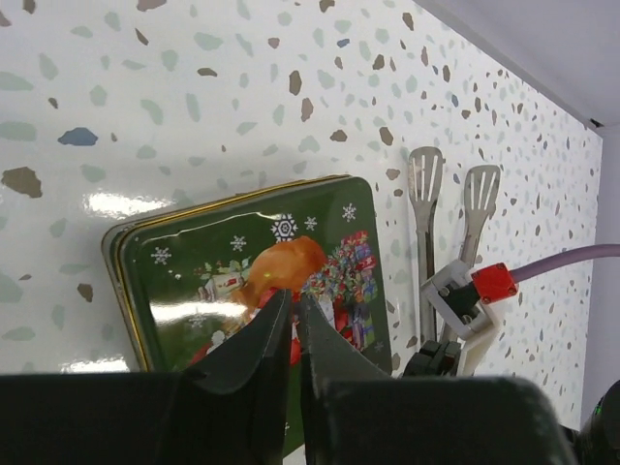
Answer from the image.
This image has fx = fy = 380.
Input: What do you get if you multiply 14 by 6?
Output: 14 multiplied by 6 is 84.
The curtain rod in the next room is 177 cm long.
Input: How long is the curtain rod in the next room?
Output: The curtain rod is 177 cm long.
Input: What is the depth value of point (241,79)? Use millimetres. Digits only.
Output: 282
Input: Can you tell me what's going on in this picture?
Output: A robot gripper is over a decorated festive tin on a speckled white surface, with a slotted metal utensil lying nearby.
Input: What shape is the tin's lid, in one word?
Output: Rectangular
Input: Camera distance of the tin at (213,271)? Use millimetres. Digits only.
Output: 203
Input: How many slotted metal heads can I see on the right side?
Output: There are two slotted metal heads.
